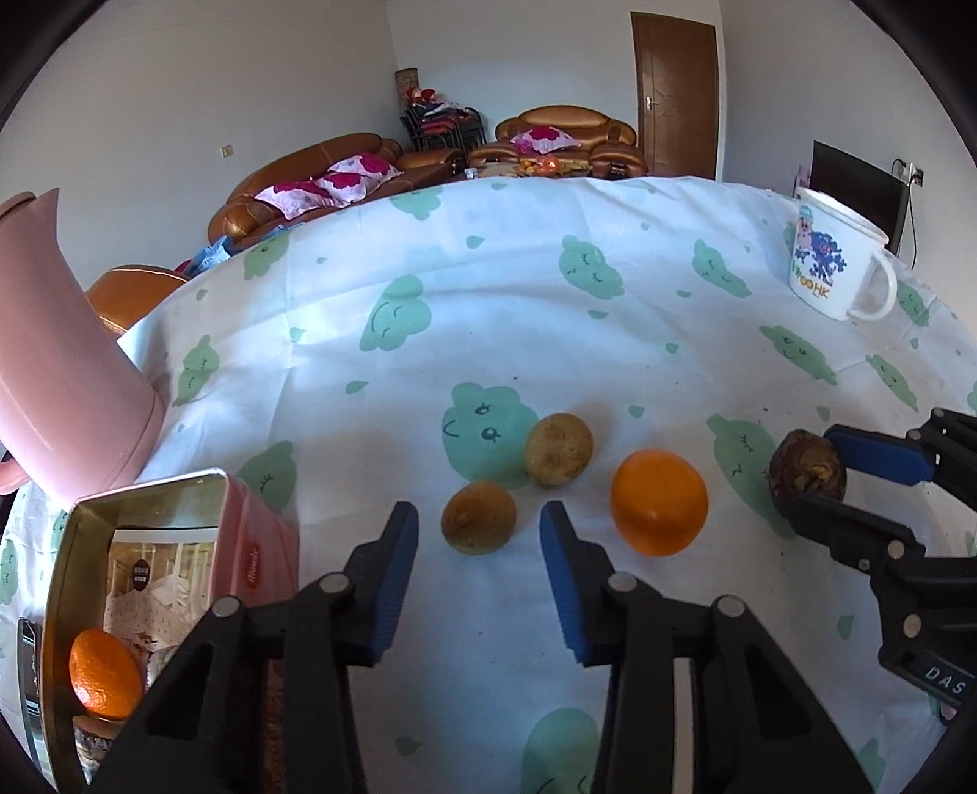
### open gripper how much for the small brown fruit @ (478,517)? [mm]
I'd estimate 26 mm.

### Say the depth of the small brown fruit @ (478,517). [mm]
Roughly 121 mm.

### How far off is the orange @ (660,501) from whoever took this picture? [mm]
Somewhere near 107 mm.

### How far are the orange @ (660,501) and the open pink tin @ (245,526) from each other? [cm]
About 13.9 cm.

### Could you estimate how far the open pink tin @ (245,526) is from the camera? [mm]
It's about 107 mm away.

